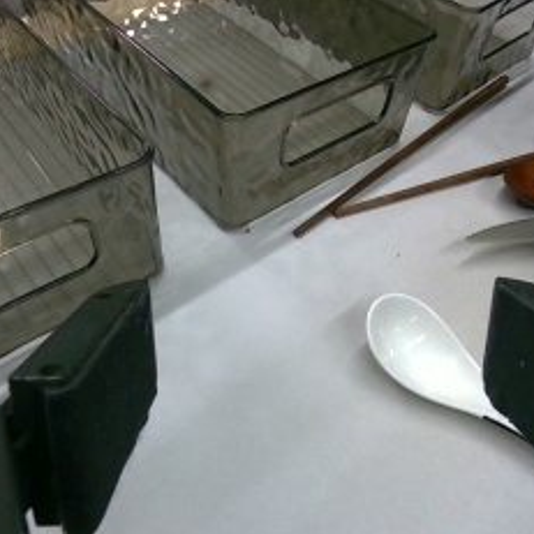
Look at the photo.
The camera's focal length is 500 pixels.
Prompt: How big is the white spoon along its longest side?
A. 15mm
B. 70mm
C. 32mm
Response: B.

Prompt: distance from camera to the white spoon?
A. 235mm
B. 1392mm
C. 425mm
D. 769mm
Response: A.

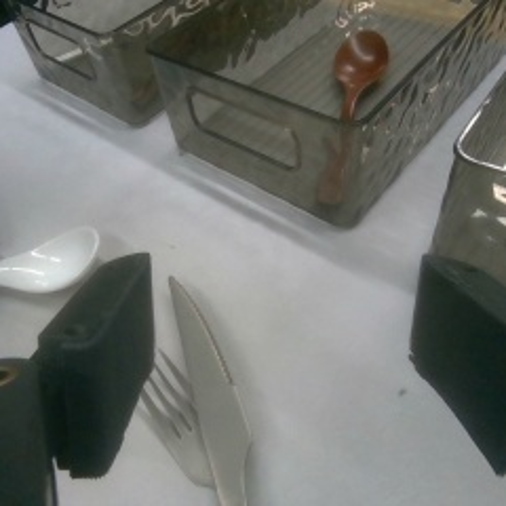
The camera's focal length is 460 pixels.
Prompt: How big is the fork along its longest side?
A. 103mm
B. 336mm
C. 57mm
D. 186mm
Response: C.

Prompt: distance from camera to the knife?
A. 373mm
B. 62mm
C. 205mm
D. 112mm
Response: C.

